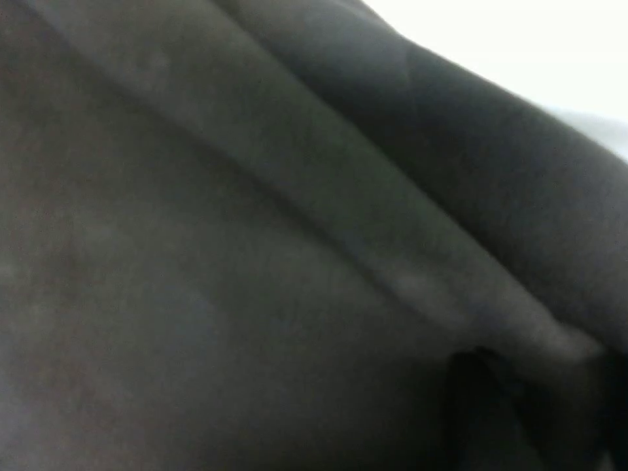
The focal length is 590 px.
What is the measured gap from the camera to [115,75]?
0.381 ft

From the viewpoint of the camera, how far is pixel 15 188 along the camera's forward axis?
12.3 centimetres

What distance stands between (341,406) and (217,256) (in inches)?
1.56

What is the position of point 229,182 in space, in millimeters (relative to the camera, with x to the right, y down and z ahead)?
(-17, -10, 117)

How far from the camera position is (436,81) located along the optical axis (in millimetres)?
107

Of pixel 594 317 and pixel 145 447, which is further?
pixel 145 447

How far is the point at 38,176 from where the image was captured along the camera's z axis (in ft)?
0.401

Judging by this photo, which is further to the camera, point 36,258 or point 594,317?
point 36,258

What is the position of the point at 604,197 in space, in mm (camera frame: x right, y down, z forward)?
(50, -7, 102)

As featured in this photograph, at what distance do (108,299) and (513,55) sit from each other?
0.301ft

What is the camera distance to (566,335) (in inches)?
4.08

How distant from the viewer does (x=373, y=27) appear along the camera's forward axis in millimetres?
107

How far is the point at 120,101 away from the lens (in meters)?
0.118

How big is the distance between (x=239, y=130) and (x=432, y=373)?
0.195 ft

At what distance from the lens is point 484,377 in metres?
0.097

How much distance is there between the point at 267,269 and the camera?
0.384 ft

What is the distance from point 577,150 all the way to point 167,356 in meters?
0.089

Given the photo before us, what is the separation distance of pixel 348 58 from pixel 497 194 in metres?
0.037

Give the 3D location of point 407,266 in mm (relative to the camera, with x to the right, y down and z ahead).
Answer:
(17, 6, 110)

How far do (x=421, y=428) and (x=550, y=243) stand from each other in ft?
0.144
